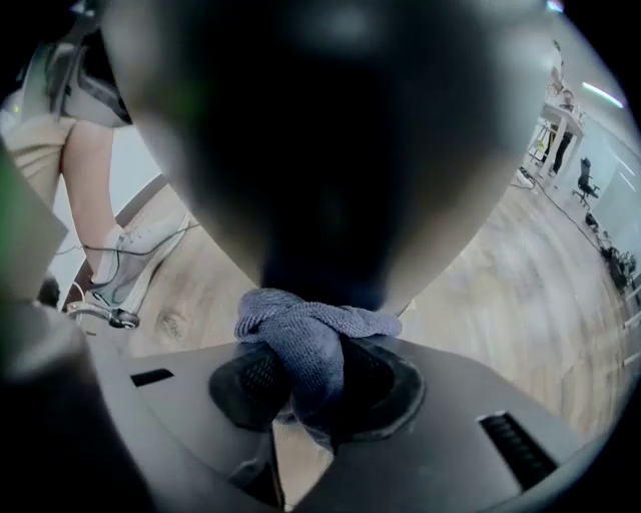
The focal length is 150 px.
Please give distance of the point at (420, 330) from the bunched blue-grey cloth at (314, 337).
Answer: 0.15 m
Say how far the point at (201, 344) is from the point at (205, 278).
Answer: 0.11 m
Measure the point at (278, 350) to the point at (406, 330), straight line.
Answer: 0.15 m
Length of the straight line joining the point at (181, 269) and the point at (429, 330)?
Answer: 0.42 m
